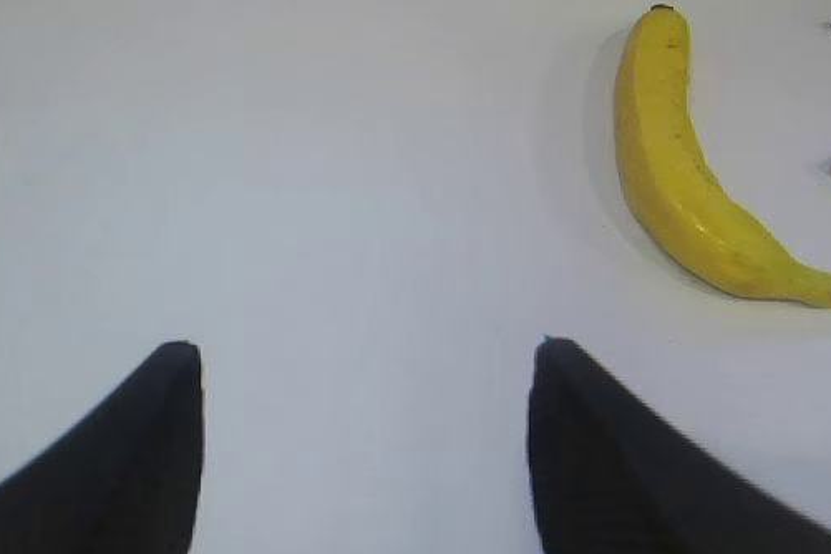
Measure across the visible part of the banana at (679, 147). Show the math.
True size: about 14.8 cm
Edges: (622, 59), (778, 298)
Size in pixels = sqrt((778 - 622)^2 + (298 - 59)^2) = 285 px
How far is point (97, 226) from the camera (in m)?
0.42
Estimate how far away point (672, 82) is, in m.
0.42
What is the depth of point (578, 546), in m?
0.10
